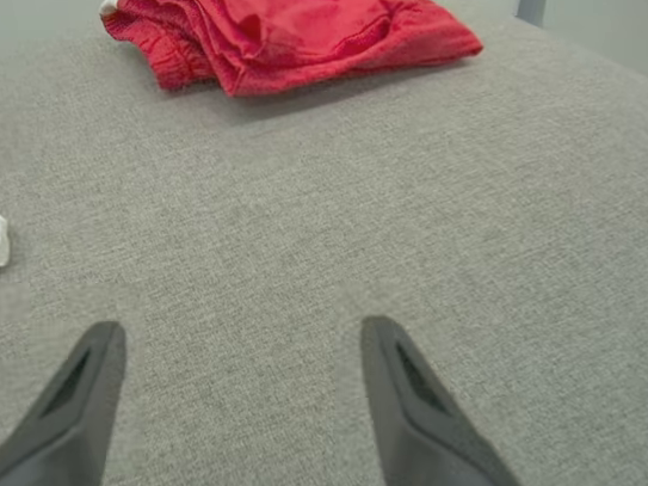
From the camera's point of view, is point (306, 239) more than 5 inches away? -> Yes.
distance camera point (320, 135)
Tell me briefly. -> Point (320, 135) is at a depth of 11.2 inches.
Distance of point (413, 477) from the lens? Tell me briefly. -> Relative to the camera, point (413, 477) sits at a depth of 3.2 inches.
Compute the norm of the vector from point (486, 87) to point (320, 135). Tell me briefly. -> The 3D distance between point (486, 87) and point (320, 135) comes to 3.7 inches.
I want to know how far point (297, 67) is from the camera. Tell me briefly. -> Point (297, 67) lies at roughly 11.4 inches from the camera.
